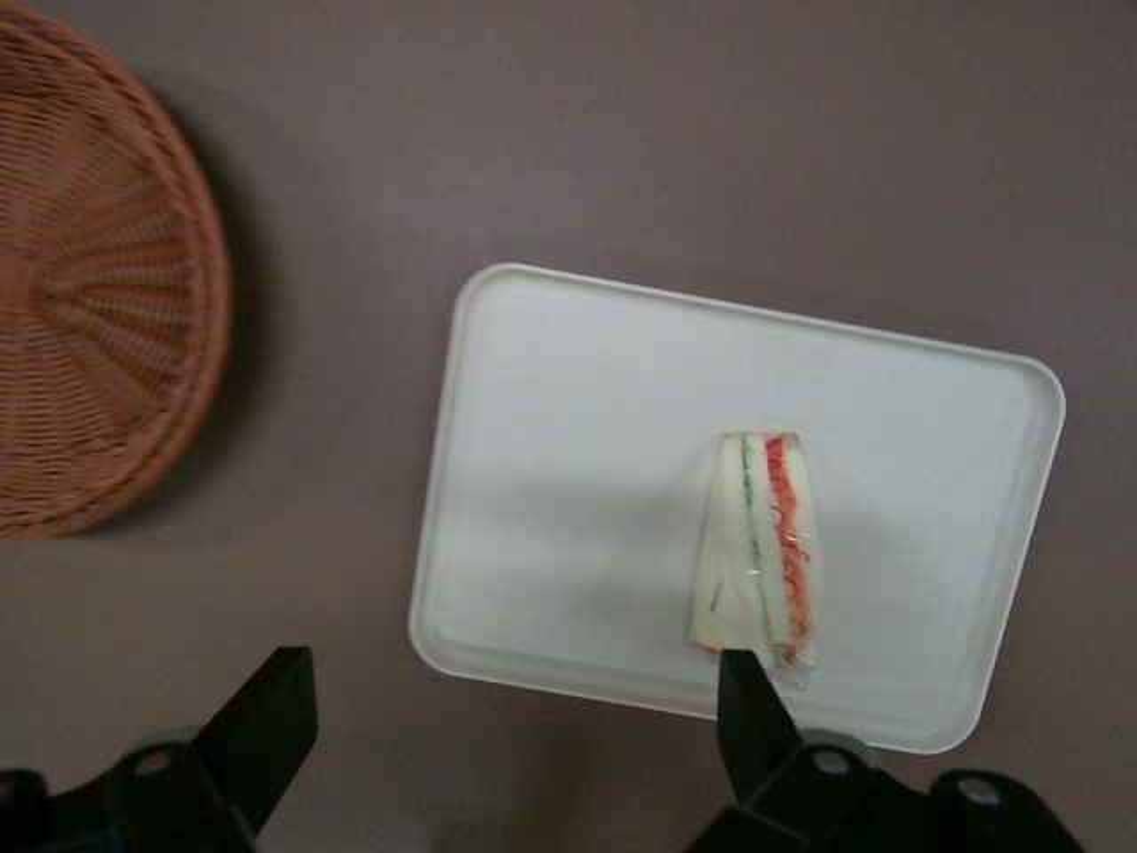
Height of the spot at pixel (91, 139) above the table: 2 cm
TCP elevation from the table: 27 cm
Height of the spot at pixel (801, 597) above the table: 4 cm
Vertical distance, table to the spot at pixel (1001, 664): 0 cm
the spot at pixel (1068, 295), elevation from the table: 0 cm
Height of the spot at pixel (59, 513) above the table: 6 cm
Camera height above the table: 42 cm
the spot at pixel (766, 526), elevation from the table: 3 cm
